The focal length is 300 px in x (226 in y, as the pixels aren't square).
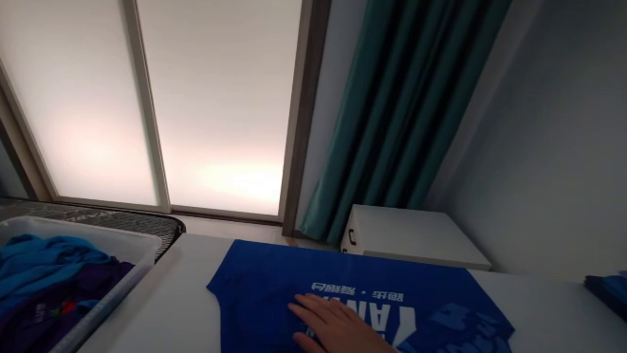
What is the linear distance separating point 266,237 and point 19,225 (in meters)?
1.41

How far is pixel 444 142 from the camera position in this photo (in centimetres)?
134.5

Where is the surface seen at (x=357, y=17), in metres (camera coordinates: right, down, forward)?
(0.141, -0.722, 1.094)

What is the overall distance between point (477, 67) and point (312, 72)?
0.58m

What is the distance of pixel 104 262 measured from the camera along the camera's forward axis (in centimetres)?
48.3

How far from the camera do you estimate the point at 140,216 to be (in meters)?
0.95

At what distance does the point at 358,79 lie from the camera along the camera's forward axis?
1.17m

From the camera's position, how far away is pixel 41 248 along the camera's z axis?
452 millimetres

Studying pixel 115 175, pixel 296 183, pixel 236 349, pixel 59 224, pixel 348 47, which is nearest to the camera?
pixel 236 349

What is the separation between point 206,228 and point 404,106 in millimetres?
1445

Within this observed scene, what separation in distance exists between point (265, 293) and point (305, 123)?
110.5cm

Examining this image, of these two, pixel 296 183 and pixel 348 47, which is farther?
pixel 296 183

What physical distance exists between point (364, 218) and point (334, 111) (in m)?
0.62

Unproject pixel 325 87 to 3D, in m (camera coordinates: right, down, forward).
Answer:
(0.040, -0.486, 1.278)

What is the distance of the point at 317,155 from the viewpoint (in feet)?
4.69

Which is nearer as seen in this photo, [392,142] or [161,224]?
[161,224]

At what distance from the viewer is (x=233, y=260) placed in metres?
0.53

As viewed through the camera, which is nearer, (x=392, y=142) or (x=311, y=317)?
(x=311, y=317)

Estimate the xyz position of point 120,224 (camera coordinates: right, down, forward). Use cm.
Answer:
(-65.2, 21.5, 90.9)

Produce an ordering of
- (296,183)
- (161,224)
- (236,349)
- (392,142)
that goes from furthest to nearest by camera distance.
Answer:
1. (296,183)
2. (392,142)
3. (161,224)
4. (236,349)

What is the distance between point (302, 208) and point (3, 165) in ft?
6.61

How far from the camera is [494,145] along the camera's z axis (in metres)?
1.47

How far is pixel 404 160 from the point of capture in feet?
4.44
